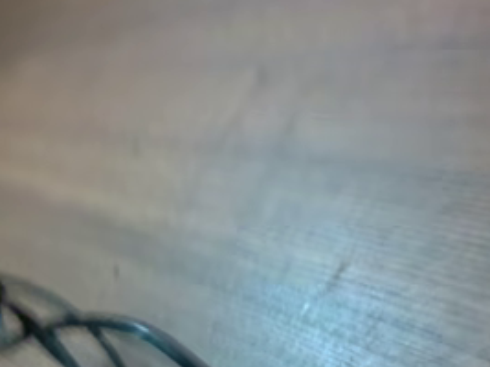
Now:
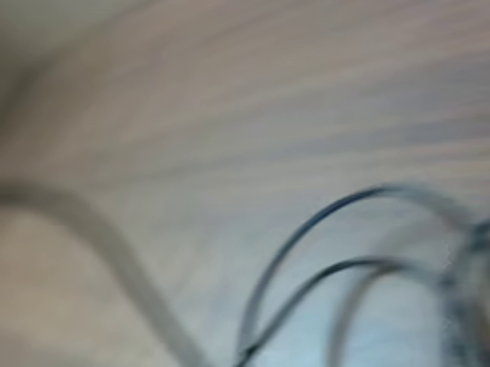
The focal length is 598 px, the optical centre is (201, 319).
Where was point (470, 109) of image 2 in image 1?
out of view
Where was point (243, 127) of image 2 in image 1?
out of view
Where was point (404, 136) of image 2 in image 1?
out of view
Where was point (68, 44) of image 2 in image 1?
out of view
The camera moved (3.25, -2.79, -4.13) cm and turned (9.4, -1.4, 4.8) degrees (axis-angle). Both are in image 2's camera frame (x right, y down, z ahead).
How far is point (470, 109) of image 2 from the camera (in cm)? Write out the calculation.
Match in image 1: out of view, so can't triangulate
Depth by eye ≈ 26.5 cm
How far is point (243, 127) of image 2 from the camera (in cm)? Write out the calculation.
Match in image 1: out of view, so can't triangulate
Depth by eye ≈ 38.7 cm
